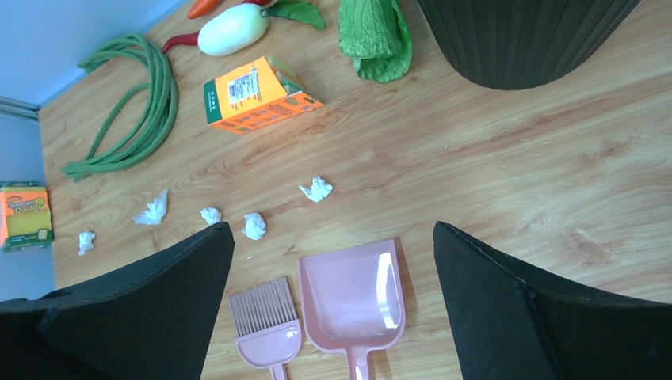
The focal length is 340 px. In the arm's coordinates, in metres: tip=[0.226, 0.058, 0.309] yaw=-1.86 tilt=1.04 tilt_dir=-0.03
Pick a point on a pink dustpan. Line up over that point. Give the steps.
Pink dustpan: pixel (349, 277)
Spot straight below the gripper: (427, 227)
Offset right in the image ~ -0.105 m
Offset up in the image ~ -0.067 m
Image right, in the arm's axes = (cos(yaw), sin(yaw)) = (cos(-1.86), sin(-1.86)) = (-0.285, -0.958)
Image up, in the arm's axes = (-sin(yaw), cos(yaw)) = (0.958, -0.285)
Move = offset right * image right + offset up * image up = -0.105 * (-0.285, -0.958) + (-0.067) * (0.958, -0.285) = (-0.034, 0.120) m
New position = tip + move = (0.226, 0.058) + (-0.034, 0.120) = (0.192, 0.178) m
Length of the move = sqrt((-0.034)**2 + 0.120**2) = 0.125 m
Lined up before moving (within 0.02 m)? 0.125 >= 0.02, so no
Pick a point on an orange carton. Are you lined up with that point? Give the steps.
Orange carton: pixel (257, 95)
Spot straight below the gripper: (427, 227)
Offset right in the image ~ -0.203 m
Offset up in the image ~ 0.177 m
Image right, in the arm's axes = (cos(yaw), sin(yaw)) = (cos(-1.86), sin(-1.86)) = (-0.285, -0.958)
Image up, in the arm's axes = (-sin(yaw), cos(yaw)) = (0.958, -0.285)
Move = offset right * image right + offset up * image up = -0.203 * (-0.285, -0.958) + 0.177 * (0.958, -0.285) = (0.227, 0.144) m
New position = tip + move = (0.226, 0.058) + (0.227, 0.144) = (0.453, 0.202) m
Length of the move = sqrt(0.227**2 + 0.144**2) = 0.269 m
Lined up (within 0.02 m)? 0.269 >= 0.02, so no
